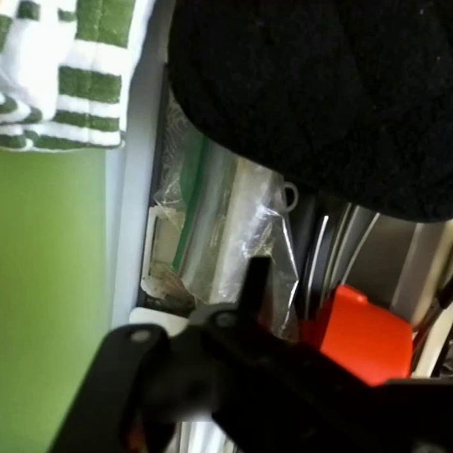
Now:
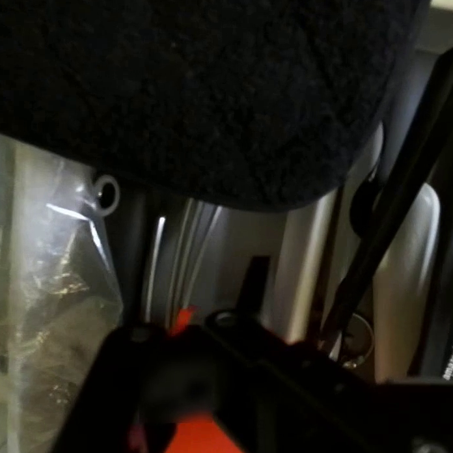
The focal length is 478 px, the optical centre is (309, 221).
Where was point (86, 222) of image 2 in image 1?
[280, 217]
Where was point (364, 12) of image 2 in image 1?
out of view
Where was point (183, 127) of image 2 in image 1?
[374, 162]
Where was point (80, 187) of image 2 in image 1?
[278, 191]
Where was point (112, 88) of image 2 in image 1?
[329, 134]
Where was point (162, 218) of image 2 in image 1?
[326, 216]
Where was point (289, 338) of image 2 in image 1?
[415, 314]
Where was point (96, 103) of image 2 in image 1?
[316, 143]
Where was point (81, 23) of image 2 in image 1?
[315, 92]
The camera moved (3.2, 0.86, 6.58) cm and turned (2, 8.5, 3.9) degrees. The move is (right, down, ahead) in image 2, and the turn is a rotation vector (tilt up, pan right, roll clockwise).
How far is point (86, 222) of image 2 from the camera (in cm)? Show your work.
Match in image 1: (280, 217)
Lens distortion: small
Without the rotation = (280, 217) rotated by (-2, -8.5, -3.9) degrees = (208, 238)
Shift in x = 208 - 86 = 122 px
Pixels from centre = 208 - 309 = -101 px
Depth = (focal length * move right - pixels from centre * move ahead) / shift = (478 * 3.2 - (-101) * 6.58) / 122 = (1529.6 - (-664.58)) / 122 = 2194.18 / 122 = 18.0 cm
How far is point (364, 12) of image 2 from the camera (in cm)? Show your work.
Match in image 1: out of view, so can't triangulate
Depth ~ 13.0 cm
